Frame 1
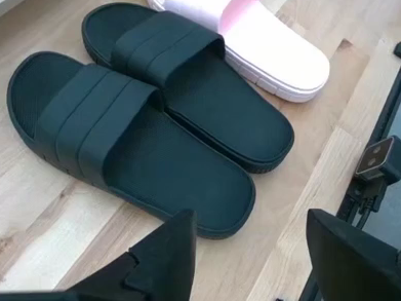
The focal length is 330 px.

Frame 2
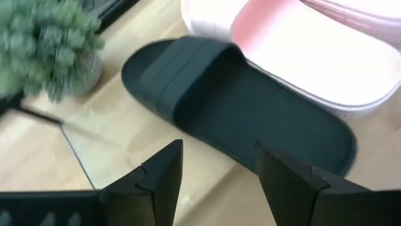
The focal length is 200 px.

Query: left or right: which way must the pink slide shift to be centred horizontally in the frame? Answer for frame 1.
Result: left
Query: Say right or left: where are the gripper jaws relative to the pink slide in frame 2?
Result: left
